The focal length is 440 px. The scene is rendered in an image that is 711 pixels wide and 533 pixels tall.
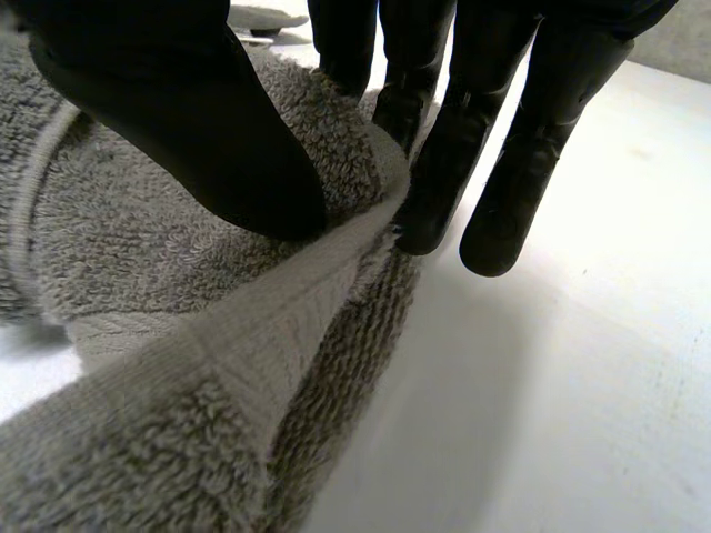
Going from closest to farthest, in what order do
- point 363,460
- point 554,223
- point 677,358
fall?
point 363,460 → point 677,358 → point 554,223

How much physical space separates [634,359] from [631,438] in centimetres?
3.7

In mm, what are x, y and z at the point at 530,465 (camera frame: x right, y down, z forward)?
(52, 59, 127)

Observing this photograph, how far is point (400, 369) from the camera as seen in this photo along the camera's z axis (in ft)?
0.481

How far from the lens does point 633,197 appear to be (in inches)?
10.44

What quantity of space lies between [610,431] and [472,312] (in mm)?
60

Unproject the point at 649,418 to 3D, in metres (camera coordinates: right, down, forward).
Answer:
(0.100, 0.052, 0.145)

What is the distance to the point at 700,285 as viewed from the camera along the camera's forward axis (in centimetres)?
20.5

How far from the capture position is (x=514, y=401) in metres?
0.143

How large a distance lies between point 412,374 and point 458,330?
29 millimetres

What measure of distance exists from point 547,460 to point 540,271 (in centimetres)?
9.4

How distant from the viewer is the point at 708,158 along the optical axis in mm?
332

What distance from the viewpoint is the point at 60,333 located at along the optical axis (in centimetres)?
14.4

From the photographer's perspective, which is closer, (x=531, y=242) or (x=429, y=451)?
(x=429, y=451)

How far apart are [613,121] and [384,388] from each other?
35.4 centimetres

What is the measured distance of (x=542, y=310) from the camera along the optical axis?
0.180 m

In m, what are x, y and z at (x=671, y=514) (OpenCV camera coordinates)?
(0.090, 0.071, 0.122)

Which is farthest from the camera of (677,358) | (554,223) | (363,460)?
(554,223)

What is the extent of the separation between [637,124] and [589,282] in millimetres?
254

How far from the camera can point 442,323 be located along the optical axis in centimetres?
16.6

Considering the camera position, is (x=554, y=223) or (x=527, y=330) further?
(x=554, y=223)

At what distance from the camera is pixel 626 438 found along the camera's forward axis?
0.138 metres
